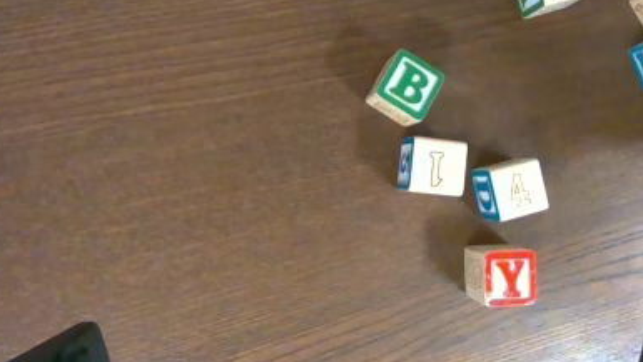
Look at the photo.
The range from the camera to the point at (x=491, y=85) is 12.7 in.
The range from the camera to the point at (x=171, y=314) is 12.1 in.
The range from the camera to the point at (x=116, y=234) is 12.0 in.
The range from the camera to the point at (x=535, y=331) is 12.8 in.
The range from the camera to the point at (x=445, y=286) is 12.6 in.
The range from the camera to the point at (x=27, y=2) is 11.9 in.
